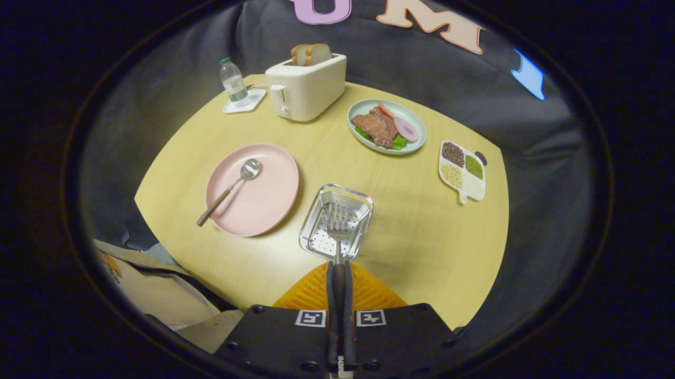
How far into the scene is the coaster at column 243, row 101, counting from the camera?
0.403 m.
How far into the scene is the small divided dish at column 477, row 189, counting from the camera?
0.328 m.
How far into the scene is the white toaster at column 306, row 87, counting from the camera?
0.284 m.
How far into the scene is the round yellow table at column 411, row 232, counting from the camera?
0.315 m.
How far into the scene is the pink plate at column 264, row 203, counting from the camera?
0.316 m.
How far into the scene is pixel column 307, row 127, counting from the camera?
0.393 m.
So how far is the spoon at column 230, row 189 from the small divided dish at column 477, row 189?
0.561 m.
